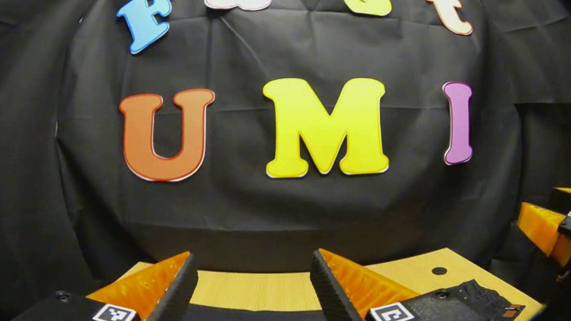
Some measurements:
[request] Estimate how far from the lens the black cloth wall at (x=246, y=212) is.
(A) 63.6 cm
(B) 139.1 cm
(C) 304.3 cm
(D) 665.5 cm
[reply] A
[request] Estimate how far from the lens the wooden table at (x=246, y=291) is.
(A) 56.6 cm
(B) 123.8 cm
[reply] A
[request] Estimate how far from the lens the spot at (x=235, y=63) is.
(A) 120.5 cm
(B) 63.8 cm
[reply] B
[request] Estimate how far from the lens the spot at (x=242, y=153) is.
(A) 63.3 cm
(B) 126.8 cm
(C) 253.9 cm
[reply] A
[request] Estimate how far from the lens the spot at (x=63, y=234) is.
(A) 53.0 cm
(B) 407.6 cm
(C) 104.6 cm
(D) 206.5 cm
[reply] A
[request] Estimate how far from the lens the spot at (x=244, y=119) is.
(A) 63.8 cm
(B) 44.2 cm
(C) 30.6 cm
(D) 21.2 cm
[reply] A
